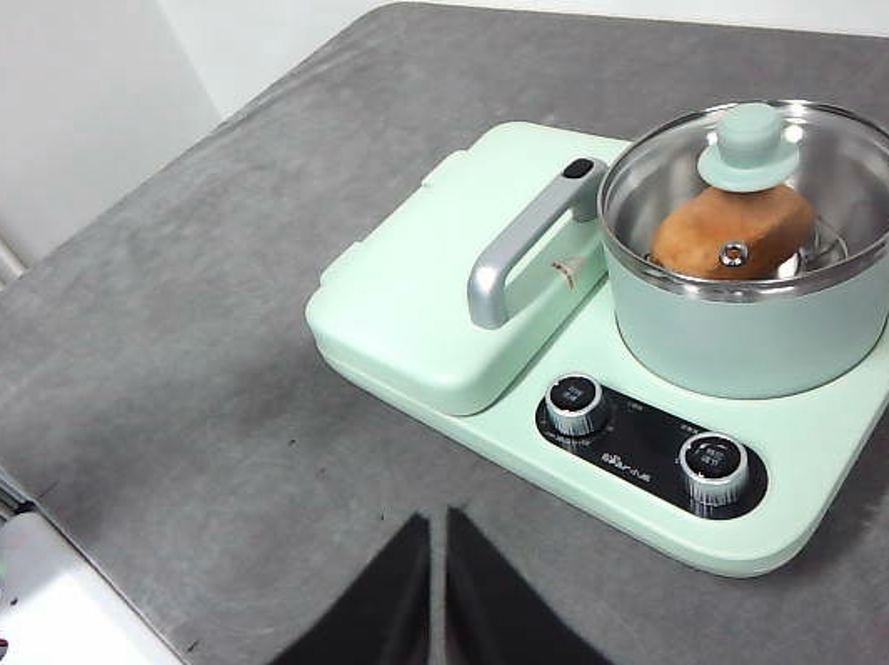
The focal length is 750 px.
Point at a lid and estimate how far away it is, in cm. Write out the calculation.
Pixel: (756, 174)
Opposite edges: (749, 104), (767, 296)
Span in the image = √((767 - 749)² + (296 - 104)²) = 193 px
Actual span ≈ 9.9 cm
Distance from the camera = focal length · actual span / span in the image = 750 · 9.9 / 193 = 38.5 cm
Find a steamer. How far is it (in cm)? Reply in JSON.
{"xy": [756, 337], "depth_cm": 38.4}
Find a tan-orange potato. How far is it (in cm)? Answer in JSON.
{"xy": [721, 225], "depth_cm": 40.0}
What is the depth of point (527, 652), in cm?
7.9
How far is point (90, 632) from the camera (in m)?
0.517
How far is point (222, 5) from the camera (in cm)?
131.0
